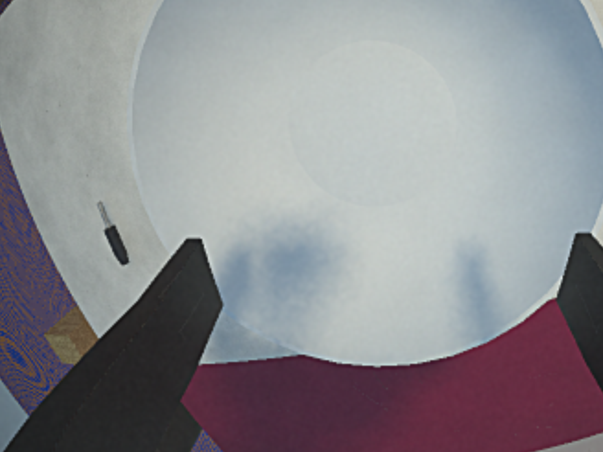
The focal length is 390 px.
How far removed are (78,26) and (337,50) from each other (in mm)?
170

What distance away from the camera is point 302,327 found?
17.2 centimetres

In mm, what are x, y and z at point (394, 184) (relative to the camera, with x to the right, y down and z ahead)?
(42, -19, 173)

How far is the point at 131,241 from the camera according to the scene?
0.24 meters

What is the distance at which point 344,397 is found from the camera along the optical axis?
0.825ft

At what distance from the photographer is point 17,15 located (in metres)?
0.21

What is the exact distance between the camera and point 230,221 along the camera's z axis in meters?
0.18

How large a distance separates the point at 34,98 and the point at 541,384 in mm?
399

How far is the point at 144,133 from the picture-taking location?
150mm

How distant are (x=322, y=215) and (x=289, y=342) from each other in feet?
0.20

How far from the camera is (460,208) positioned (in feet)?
0.54

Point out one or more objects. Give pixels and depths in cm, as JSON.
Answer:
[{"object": "bowl", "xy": [375, 118], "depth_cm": 16.3}, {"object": "plug", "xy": [113, 237], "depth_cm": 23.8}]

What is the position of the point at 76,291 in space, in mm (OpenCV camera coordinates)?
(-193, 58, 293)

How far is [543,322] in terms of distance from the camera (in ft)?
0.61
